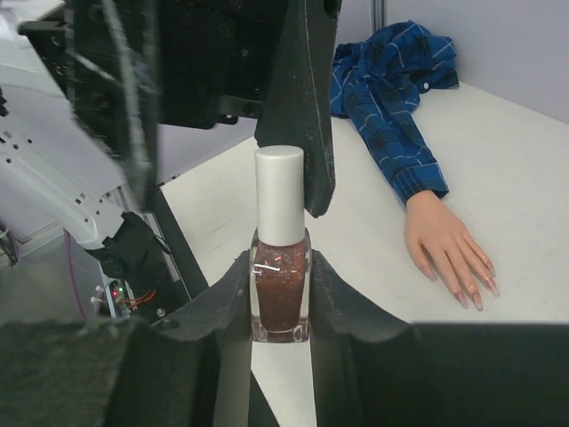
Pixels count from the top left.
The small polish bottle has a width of 2.0 cm.
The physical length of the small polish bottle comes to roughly 6.7 cm.
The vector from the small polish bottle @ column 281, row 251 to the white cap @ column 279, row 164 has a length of 2.9 cm.
